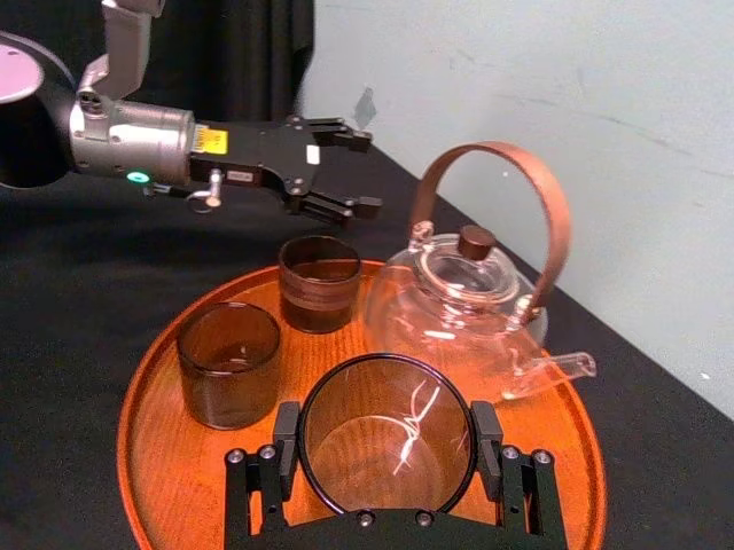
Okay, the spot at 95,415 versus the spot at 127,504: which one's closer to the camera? spot at 127,504
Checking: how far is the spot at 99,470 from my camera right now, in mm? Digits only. 275
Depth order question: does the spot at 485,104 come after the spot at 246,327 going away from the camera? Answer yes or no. yes
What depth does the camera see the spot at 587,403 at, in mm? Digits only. 372
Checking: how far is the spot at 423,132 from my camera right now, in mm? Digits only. 691
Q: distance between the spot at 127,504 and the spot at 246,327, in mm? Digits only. 133
